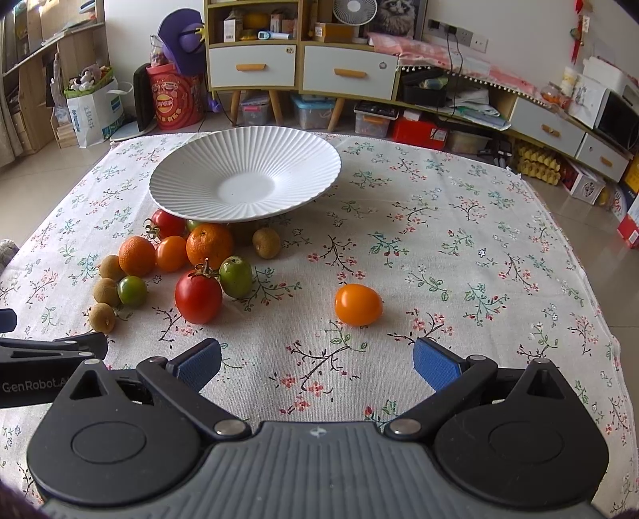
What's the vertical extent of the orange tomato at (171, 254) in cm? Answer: 2.4
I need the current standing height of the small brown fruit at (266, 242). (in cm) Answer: 2.3
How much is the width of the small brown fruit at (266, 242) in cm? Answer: 2.4
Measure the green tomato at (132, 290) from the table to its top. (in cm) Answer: 2.2
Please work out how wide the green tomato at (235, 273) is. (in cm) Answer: 2.5
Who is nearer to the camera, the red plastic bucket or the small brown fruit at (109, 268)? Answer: small brown fruit
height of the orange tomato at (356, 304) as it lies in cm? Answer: 2.3
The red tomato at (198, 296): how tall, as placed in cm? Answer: 3.5
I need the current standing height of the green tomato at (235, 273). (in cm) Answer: 3.1
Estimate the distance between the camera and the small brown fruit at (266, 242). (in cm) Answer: 25.2
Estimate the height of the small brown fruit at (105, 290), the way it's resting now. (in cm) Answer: 2.2
